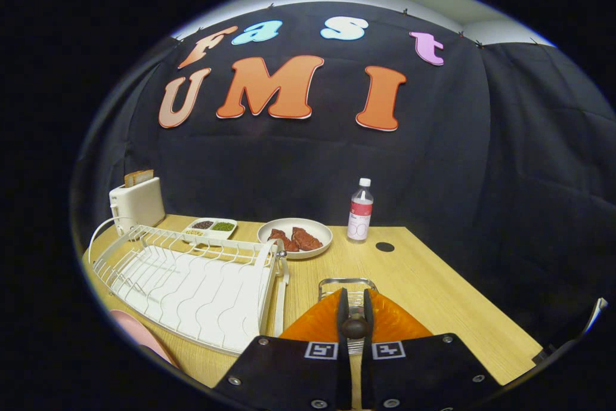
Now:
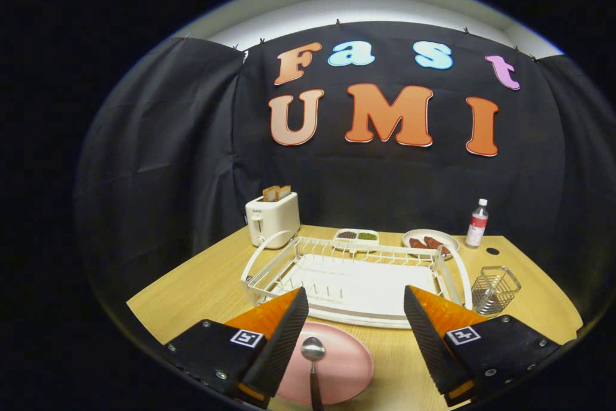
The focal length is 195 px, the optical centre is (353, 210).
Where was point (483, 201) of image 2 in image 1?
[365, 181]
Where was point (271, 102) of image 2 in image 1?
[167, 86]
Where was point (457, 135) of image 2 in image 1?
[345, 107]
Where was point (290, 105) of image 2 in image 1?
[180, 86]
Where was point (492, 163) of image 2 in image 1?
[391, 139]
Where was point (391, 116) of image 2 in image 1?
[268, 87]
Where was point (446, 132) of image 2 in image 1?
[333, 103]
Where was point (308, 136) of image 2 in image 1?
[184, 116]
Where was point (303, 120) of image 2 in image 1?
[185, 100]
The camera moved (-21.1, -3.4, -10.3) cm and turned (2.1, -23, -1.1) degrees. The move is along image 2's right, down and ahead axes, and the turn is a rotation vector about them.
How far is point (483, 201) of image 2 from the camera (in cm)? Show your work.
Match in image 1: (365, 181)
Lens distortion: too large to triangulate
Depth ≈ 55.6 cm
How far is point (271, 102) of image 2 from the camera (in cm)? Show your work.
Match in image 1: (167, 86)
Lens distortion: too large to triangulate
Depth ≈ 75.1 cm
